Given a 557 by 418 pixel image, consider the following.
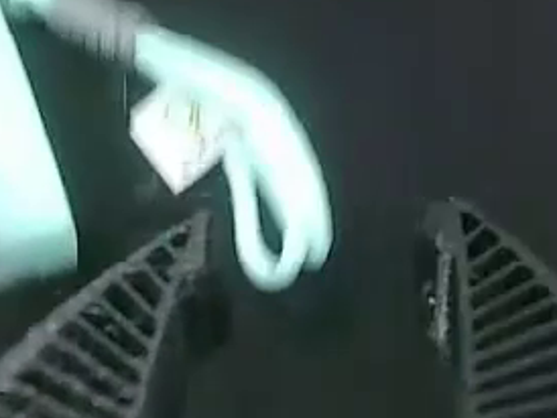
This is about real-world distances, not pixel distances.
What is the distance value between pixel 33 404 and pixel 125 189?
17.7 cm

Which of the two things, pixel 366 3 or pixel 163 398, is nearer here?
pixel 163 398

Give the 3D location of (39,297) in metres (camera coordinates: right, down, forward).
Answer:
(-0.064, 0.024, 0.255)

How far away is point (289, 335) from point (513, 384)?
0.173 metres

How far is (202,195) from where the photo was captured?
27.9 cm

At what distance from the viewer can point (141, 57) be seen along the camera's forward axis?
0.290m

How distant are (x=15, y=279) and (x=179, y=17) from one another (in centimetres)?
10.6

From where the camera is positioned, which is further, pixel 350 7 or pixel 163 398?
pixel 350 7

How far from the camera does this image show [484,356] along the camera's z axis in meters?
0.098

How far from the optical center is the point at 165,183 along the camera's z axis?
0.278 metres

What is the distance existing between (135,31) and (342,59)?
0.072 metres

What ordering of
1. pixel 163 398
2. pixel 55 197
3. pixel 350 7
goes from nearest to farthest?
1. pixel 163 398
2. pixel 55 197
3. pixel 350 7

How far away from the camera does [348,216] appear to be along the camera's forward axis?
0.286 meters

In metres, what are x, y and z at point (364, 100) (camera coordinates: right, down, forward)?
(0.029, -0.037, 0.308)

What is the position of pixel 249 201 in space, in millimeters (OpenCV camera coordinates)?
(-9, -2, 277)

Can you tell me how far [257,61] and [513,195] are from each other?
96 mm

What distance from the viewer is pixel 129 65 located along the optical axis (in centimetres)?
29.5

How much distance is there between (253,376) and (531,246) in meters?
0.101

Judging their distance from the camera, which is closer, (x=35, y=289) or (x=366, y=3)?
(x=35, y=289)

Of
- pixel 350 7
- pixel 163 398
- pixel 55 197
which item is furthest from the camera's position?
pixel 350 7

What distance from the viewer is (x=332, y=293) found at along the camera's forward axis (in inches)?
10.75

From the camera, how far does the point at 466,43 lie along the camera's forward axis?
329 millimetres

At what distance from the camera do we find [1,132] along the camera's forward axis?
26.7 cm
